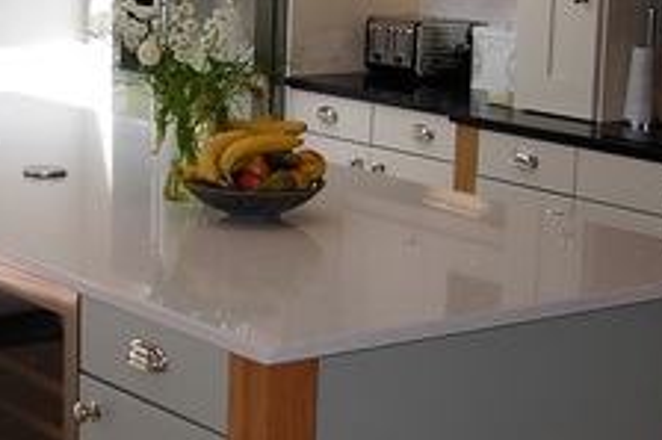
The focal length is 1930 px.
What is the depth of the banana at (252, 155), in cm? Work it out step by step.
Opposite edges: (217, 170), (299, 139)
Real size ≈ 17.8 cm
Apparent size = √((299 - 217)² + (170 - 139)²) = 88 px
Depth = focal length × real size / apparent size = 1930 × 17.8 / 88 = 390.4 cm
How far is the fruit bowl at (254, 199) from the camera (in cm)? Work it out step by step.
Opposite edges: (183, 186), (323, 188)
Real size ≈ 28.4 cm
Apparent size = √((323 - 183)² + (188 - 186)²) = 140 px
Depth = focal length × real size / apparent size = 1930 × 28.4 / 140 = 391.5 cm
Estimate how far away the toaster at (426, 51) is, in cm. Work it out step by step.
Opposite edges: (364, 46), (471, 49)
Real size ≈ 35.9 cm
Apparent size = √((471 - 364)² + (49 - 46)²) = 107 px
Depth = focal length × real size / apparent size = 1930 × 35.9 / 107 = 647.5 cm
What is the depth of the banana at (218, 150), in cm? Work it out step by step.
Opposite edges: (236, 128), (201, 179)
Real size ≈ 12.7 cm
Apparent size = √((236 - 201)² + (179 - 128)²) = 62 px
Depth = focal length × real size / apparent size = 1930 × 12.7 / 62 = 395.3 cm
